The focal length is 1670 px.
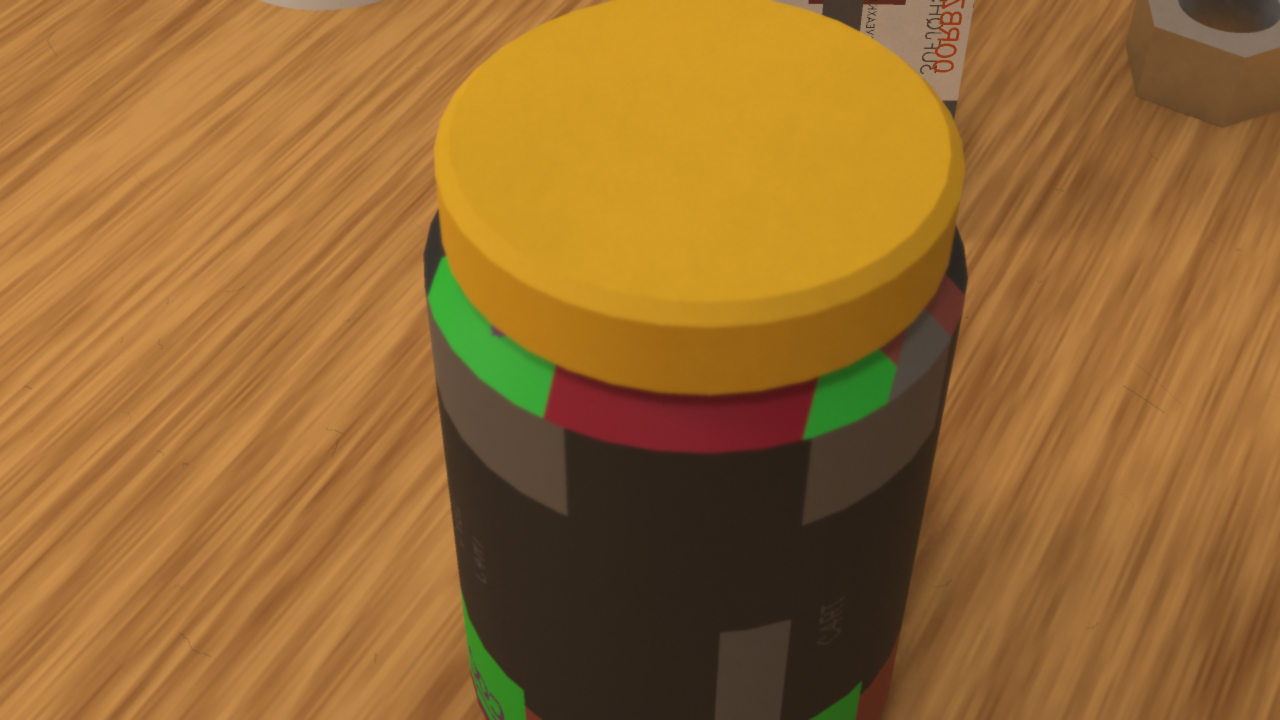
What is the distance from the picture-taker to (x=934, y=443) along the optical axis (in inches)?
9.08

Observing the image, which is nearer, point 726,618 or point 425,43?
point 726,618

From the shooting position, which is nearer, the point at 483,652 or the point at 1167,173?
the point at 483,652

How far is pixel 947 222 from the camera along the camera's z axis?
20.0 cm

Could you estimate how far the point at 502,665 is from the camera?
252 mm

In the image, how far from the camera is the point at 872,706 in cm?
26.5

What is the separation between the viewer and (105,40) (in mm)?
423

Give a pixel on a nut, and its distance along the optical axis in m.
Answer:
(1207,57), 0.390 m

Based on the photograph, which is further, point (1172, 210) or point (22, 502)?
point (1172, 210)

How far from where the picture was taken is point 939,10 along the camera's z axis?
326mm

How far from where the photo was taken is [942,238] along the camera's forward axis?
0.657 feet

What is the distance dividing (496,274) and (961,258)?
0.065m

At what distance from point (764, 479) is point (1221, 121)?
0.794 ft

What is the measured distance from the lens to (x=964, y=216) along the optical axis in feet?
1.234

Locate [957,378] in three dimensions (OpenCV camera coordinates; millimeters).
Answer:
(65, 4, 340)

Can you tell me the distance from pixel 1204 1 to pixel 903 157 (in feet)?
0.796

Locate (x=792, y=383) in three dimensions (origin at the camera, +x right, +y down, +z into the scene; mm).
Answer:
(18, 3, 197)

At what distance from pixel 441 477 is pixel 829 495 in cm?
12.7
